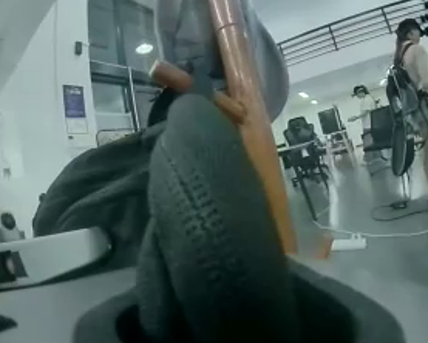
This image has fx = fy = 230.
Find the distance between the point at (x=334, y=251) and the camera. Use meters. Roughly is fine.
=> Around 1.43 meters
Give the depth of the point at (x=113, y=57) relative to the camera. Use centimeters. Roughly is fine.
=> Around 371 centimeters
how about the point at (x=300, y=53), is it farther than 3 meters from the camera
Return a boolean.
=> True
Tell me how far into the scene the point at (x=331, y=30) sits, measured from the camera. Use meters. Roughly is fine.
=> Around 4.47 meters
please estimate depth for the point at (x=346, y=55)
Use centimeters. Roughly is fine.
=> Around 443 centimeters
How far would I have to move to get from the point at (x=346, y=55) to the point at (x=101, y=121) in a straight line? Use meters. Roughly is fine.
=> Around 5.29 meters
